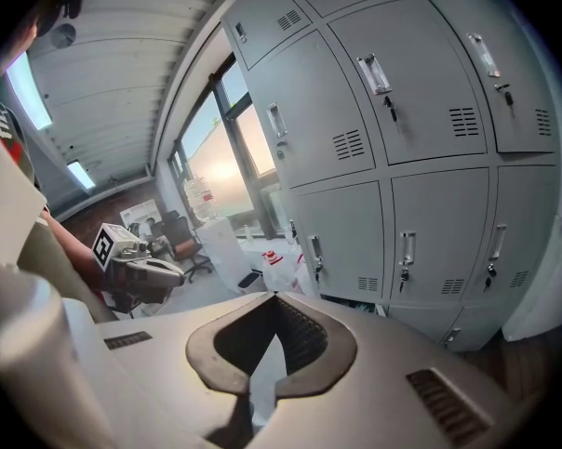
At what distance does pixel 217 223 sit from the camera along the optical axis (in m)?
1.332

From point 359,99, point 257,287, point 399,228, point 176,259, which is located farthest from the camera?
point 176,259

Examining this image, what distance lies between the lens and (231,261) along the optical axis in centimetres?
140.1

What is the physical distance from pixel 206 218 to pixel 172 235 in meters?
1.519

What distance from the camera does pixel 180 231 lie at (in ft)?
7.627

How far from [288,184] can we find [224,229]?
1122 mm

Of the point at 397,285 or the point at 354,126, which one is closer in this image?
the point at 354,126

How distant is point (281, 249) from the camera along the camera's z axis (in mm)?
1416

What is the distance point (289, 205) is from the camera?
491 mm

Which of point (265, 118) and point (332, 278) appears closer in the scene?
point (265, 118)

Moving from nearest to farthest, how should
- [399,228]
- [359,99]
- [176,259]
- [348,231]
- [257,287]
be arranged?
[359,99] < [399,228] < [348,231] < [257,287] < [176,259]

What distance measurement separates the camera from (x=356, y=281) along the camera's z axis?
1.500 ft

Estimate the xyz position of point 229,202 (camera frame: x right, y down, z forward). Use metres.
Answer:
(-0.786, -0.338, 2.054)

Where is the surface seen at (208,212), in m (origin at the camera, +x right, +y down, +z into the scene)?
(-0.738, -0.122, 1.346)

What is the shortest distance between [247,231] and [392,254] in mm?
1758

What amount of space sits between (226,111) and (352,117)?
171.1cm

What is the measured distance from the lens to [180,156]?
238.9 cm

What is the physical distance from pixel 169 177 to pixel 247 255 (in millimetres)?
3122

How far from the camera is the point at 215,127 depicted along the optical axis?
155.9 cm

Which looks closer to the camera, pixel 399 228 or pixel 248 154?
pixel 399 228

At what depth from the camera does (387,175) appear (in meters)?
0.278

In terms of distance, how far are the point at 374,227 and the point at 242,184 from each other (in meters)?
1.642

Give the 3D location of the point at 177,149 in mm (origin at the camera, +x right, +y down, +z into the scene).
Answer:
(-2243, -1616, 2407)
